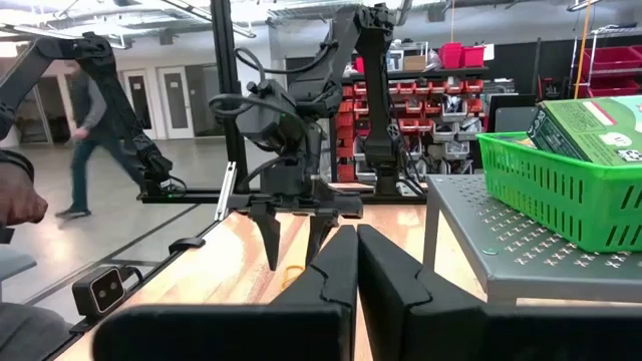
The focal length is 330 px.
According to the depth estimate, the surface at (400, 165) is 0.75 m from the camera.
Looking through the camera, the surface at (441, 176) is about 0.37 m away.
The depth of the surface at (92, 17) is 4.34 m.
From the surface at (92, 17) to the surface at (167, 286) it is 5.39 m.
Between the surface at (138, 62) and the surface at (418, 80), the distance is 4.19 m.
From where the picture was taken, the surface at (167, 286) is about 0.46 m away.
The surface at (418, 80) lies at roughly 2.12 m from the camera.
